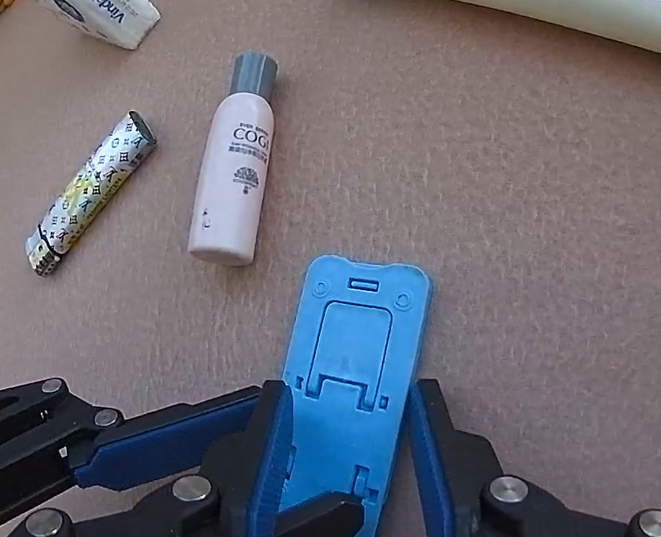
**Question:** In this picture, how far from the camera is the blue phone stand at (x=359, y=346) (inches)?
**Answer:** about 5.0 inches

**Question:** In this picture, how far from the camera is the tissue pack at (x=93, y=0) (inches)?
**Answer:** about 7.0 inches

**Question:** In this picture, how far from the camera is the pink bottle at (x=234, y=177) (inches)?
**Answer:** about 5.6 inches

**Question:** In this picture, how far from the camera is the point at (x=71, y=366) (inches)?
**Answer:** about 7.1 inches

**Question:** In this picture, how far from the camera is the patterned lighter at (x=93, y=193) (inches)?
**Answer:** about 7.2 inches

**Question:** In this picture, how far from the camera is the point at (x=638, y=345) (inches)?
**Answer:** about 4.1 inches

